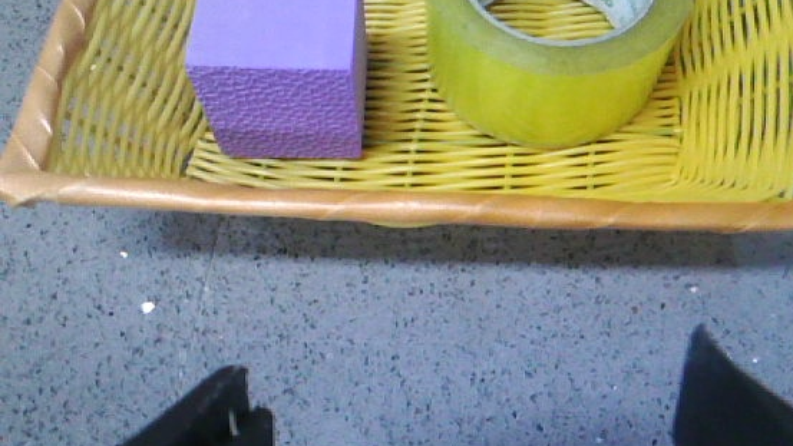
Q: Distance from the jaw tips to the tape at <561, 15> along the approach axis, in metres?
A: The along-axis distance from the fingertips to the tape at <561, 15> works out to 0.266 metres.
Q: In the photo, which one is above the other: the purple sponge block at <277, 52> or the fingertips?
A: In the photo, the purple sponge block at <277, 52> is above the fingertips.
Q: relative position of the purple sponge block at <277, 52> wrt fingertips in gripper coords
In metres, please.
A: The TCP reaches the purple sponge block at <277, 52> after a tool-frame translation of 0.068 metres left, 0.037 metres up and 0.162 metres forward.
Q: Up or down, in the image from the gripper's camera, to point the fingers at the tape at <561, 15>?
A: To aim directly at the tape at <561, 15>, the end effector must shift, in its own camera frame, up.
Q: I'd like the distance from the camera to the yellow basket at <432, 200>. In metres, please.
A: The z-distance from the camera to the yellow basket at <432, 200> is 0.234 metres.
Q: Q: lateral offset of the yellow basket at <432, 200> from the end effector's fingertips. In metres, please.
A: The sideways correction needed to align the end effector with the yellow basket at <432, 200> is 0.011 metres left.
